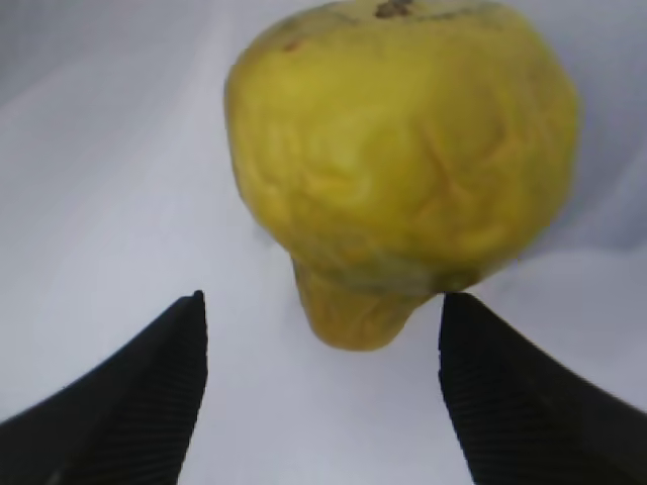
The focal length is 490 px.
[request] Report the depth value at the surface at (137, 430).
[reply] 79 mm
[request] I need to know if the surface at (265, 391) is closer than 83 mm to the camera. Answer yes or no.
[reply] no
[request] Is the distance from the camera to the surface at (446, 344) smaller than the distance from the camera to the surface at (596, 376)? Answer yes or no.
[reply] yes
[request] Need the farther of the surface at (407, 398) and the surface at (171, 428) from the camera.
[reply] the surface at (407, 398)
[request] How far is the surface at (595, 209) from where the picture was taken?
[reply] 144 mm
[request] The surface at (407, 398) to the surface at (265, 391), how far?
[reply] 51 mm
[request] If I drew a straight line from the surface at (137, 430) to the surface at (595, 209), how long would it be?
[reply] 131 mm
